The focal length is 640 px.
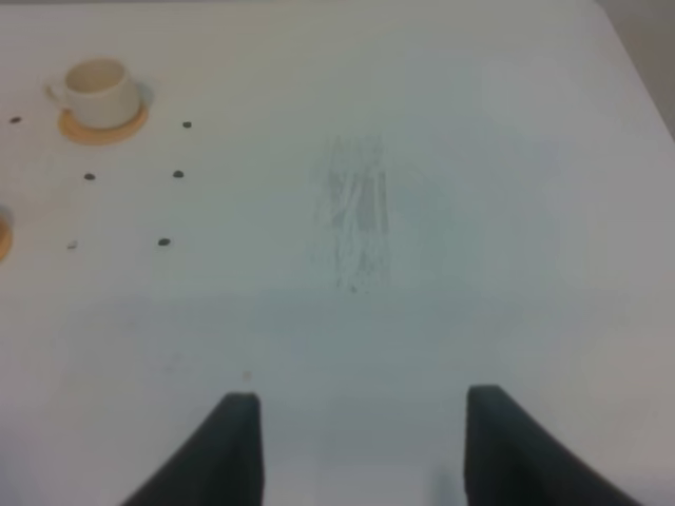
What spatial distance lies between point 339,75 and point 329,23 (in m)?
0.087

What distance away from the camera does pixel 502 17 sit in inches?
25.57

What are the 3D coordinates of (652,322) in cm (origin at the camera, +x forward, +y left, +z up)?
(41.2, -19.8, -4.3)

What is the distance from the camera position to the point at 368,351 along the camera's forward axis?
1.314ft

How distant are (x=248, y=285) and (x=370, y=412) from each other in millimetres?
124

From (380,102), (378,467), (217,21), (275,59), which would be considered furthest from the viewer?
(217,21)

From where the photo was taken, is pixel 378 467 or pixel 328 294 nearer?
pixel 378 467

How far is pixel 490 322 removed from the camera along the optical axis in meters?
0.413

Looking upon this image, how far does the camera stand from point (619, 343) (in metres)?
0.402

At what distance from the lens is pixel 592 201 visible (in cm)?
48.2

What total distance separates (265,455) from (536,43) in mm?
467

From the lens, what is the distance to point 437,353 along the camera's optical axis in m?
0.399

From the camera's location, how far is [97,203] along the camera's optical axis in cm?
48.8

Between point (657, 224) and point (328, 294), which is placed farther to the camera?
point (657, 224)

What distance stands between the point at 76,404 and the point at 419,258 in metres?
0.237

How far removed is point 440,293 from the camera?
429 millimetres

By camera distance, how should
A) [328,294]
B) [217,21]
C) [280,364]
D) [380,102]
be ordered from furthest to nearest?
[217,21] > [380,102] > [328,294] > [280,364]

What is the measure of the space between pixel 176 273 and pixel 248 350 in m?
0.084

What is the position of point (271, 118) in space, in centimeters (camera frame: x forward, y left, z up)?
(55.2, 5.9, 11.7)

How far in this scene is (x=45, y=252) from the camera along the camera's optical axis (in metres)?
0.458

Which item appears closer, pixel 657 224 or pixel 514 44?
pixel 657 224

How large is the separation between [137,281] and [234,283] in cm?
6.6

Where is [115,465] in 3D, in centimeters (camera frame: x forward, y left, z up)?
(35.7, 12.3, -11.6)
